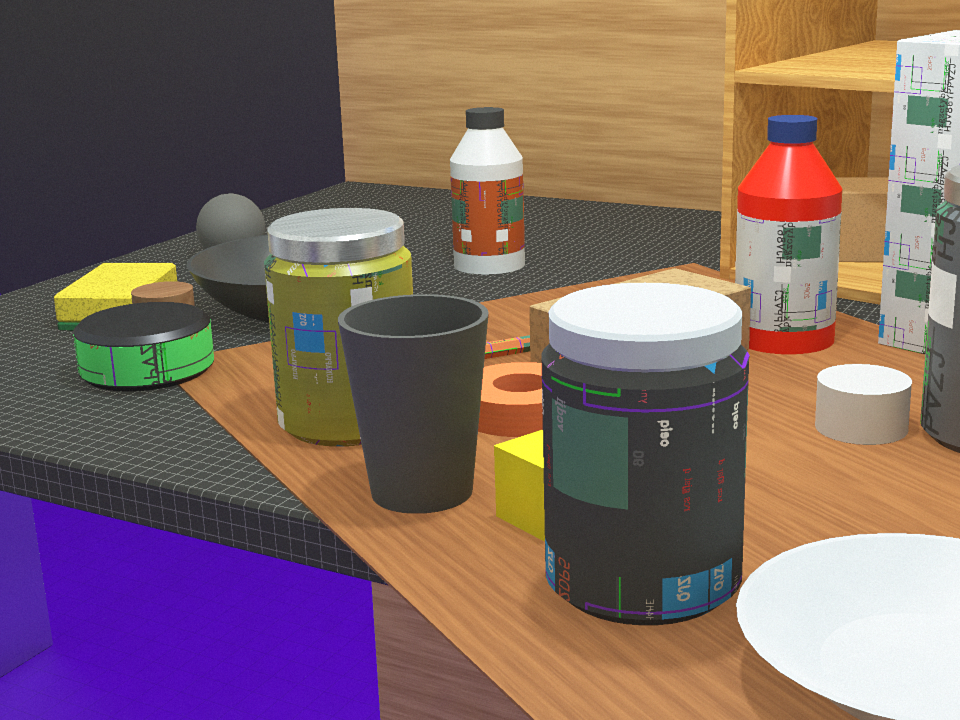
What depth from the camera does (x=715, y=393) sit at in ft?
1.71

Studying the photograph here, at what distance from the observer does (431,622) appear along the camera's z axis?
1.839ft

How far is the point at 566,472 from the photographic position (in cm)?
54.3

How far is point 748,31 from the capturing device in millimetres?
994

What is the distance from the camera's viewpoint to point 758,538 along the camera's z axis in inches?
24.54

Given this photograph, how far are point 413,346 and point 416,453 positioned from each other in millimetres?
56

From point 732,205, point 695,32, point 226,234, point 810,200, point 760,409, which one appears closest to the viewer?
point 760,409

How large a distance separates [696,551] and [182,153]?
3.36 metres

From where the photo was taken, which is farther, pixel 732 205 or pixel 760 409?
pixel 732 205

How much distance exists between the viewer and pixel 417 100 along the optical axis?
55.46 inches

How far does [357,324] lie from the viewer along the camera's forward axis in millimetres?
671

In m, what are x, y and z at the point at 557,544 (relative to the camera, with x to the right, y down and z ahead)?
(0.032, 0.075, 0.560)

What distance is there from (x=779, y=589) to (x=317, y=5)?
331.7 cm

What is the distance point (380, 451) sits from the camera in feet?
2.14

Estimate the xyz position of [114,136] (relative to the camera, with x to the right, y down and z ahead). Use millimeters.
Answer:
(-981, -600, 3673)

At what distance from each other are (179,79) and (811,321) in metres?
3.05

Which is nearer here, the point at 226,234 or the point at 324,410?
the point at 324,410
